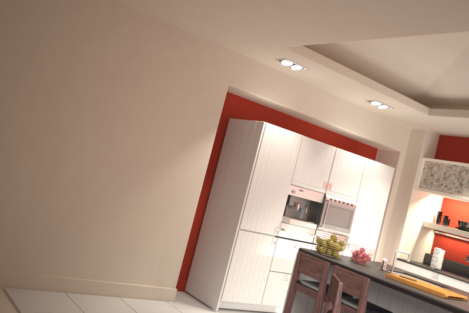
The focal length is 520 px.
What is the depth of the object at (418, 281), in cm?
461.7
